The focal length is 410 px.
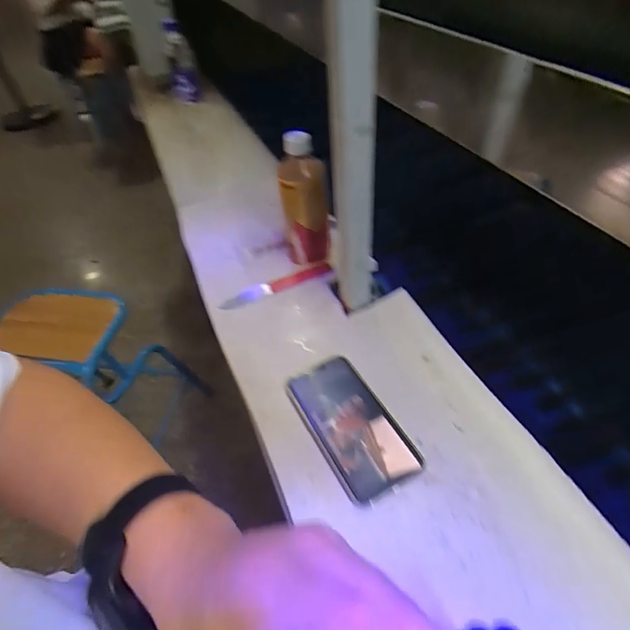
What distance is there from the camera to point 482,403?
0.45 m

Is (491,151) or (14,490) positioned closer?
(14,490)

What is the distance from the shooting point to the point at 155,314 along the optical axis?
5.339ft

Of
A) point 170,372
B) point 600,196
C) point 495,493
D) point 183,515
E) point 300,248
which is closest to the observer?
point 183,515

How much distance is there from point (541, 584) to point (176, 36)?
126.5 centimetres

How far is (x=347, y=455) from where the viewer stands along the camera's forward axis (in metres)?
0.41

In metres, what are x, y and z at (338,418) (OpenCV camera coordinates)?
(0.025, 0.111, 0.441)

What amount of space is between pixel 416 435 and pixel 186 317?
1286mm

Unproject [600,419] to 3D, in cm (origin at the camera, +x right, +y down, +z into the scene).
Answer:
(33.2, 12.2, 48.0)

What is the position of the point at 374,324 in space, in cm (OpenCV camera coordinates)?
(7.7, 1.2, 53.2)

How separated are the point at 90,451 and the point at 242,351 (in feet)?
0.82

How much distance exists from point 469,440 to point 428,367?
0.10m

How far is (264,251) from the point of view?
0.66m

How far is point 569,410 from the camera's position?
498 millimetres

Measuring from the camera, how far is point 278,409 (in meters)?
0.47

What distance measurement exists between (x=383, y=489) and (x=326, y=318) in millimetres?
236

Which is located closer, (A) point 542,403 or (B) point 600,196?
(A) point 542,403

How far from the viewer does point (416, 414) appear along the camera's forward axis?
446 mm

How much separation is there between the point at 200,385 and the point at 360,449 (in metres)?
1.09

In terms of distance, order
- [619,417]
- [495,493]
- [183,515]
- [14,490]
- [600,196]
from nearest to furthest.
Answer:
1. [183,515]
2. [14,490]
3. [495,493]
4. [619,417]
5. [600,196]

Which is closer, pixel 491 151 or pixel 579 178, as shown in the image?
pixel 491 151

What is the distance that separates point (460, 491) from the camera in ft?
1.28

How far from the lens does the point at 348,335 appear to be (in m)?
0.53
